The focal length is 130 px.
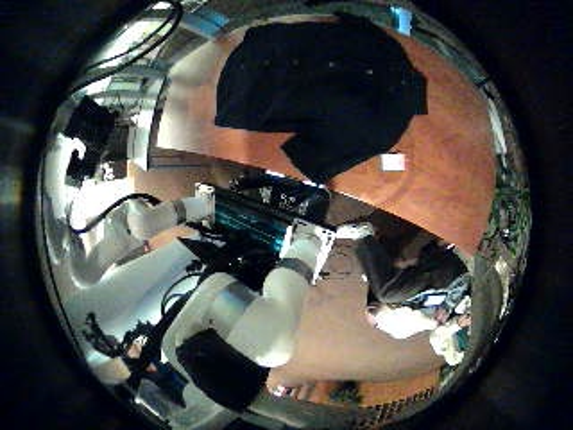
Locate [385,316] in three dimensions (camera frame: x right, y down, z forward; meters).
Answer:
(0.501, 0.504, 0.434)

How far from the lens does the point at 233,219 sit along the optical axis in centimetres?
50.5

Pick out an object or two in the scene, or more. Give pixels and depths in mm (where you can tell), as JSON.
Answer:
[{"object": "small pale tag", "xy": [393, 162], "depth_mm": 219}, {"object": "wooden table", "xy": [457, 171]}]

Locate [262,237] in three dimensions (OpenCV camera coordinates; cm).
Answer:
(-6.9, 9.1, 46.9)

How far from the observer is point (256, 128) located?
317mm

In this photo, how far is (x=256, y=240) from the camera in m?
0.48

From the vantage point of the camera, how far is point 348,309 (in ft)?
3.77

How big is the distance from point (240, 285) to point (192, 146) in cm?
54.0

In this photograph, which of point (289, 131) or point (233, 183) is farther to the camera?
point (233, 183)

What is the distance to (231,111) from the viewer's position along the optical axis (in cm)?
32.9

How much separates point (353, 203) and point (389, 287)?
2.066 ft

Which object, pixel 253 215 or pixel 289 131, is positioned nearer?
pixel 289 131

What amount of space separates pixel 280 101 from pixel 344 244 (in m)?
1.06

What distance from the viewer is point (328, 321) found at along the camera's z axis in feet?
4.24

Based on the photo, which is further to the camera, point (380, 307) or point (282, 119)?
point (380, 307)

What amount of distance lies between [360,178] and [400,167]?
0.09 metres

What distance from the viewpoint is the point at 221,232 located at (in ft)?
1.81

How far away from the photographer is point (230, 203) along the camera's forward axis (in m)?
0.49
